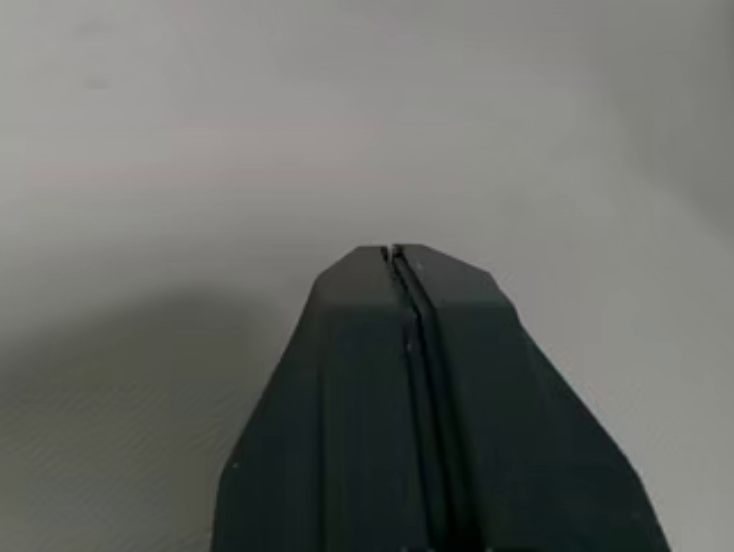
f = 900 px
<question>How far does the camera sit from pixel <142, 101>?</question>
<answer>Looks like 0.139 m.</answer>
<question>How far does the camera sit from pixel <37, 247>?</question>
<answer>Looks like 0.120 m.</answer>
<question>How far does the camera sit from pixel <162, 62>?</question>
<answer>Looks like 0.145 m.</answer>
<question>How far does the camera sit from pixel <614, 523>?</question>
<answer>Looks like 0.063 m.</answer>
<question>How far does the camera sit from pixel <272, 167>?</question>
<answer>Looks like 0.135 m.</answer>
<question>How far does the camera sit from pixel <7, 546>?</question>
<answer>Looks like 0.094 m.</answer>
